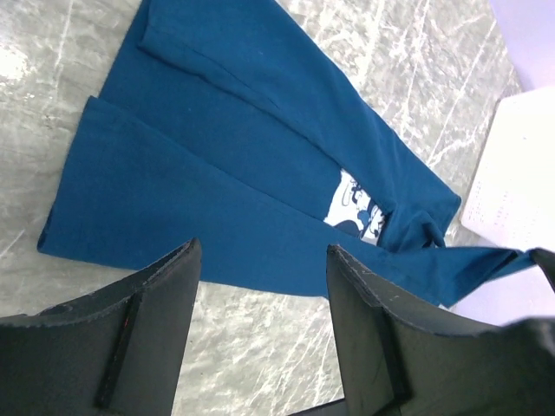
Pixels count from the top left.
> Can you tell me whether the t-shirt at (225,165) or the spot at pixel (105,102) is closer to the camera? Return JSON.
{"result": "spot at pixel (105,102)"}
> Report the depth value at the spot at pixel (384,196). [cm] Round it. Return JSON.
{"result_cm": 46}
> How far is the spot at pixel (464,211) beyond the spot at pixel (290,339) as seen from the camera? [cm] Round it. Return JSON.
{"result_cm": 28}
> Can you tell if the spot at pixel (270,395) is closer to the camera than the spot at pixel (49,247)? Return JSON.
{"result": false}
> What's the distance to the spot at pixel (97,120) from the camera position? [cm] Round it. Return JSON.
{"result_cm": 22}
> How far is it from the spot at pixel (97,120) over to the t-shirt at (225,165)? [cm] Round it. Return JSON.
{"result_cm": 11}
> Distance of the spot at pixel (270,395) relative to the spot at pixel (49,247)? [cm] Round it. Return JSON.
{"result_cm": 32}
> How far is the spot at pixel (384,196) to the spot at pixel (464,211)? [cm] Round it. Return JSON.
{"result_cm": 34}
